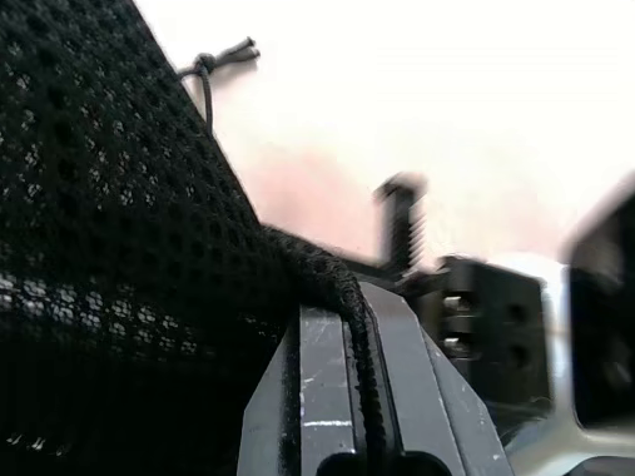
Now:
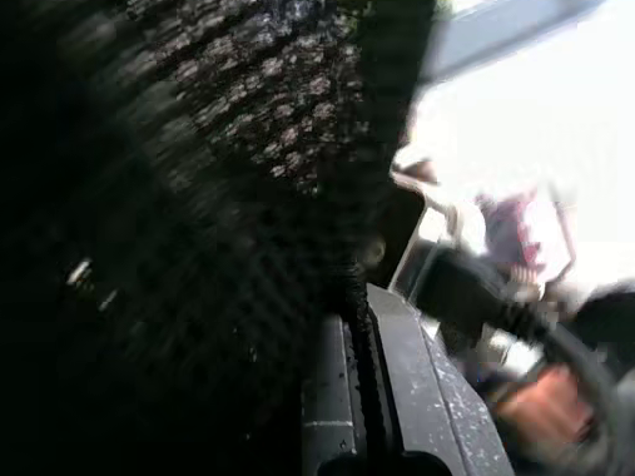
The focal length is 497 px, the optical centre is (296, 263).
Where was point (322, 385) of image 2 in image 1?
on the gripper
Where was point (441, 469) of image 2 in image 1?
on the gripper
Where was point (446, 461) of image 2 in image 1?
on the gripper
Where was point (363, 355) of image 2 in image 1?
on the gripper
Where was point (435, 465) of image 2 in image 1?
on the gripper
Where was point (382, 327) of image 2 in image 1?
on the gripper
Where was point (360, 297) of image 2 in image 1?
on the gripper
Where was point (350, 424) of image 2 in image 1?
on the gripper
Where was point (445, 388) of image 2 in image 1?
on the gripper
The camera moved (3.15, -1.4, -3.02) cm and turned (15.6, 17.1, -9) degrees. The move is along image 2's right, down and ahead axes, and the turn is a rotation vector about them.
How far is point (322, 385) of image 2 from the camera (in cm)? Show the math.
In image 1: it moves with the camera, so can't triangulate
Depth by eye ≈ 6.6 cm
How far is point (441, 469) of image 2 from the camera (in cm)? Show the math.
In image 1: it moves with the camera, so can't triangulate
Depth by eye ≈ 5.8 cm
